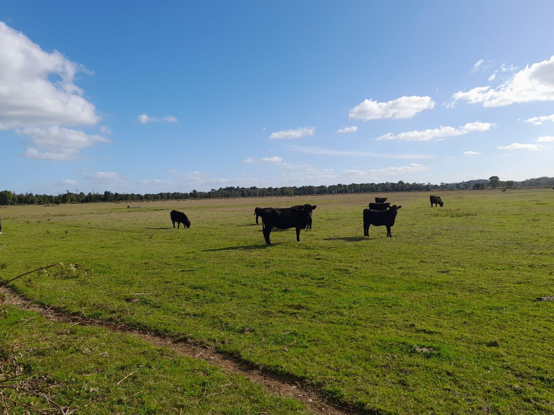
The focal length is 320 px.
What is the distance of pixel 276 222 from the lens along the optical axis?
19.7 meters

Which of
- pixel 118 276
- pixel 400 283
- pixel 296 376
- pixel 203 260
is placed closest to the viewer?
pixel 296 376

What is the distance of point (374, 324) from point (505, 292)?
4.86 meters

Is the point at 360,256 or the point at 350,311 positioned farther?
the point at 360,256

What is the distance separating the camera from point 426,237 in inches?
790

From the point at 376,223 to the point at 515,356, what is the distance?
1553cm

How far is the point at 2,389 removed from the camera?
209 inches

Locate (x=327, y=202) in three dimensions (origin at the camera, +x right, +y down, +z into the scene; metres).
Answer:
(12.13, -1.02, 76.18)

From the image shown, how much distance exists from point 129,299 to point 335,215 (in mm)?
30803

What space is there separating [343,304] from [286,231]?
53.2ft

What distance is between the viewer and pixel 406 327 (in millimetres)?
7478

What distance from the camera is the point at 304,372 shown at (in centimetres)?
578

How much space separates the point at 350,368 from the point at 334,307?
3.21 metres

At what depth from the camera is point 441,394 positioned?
499 centimetres

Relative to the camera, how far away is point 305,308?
9033 mm

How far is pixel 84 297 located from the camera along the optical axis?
10607mm

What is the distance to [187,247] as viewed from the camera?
20.0 metres

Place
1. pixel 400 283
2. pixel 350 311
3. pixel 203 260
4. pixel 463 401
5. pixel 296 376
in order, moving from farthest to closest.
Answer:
pixel 203 260, pixel 400 283, pixel 350 311, pixel 296 376, pixel 463 401

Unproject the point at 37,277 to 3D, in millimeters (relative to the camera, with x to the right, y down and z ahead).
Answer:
(-9677, 2858, 13031)

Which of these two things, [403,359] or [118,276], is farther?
[118,276]

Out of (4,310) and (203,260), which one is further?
(203,260)

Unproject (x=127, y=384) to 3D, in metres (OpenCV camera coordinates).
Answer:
(-2.60, 3.08, 5.53)

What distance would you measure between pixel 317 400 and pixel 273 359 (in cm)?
138
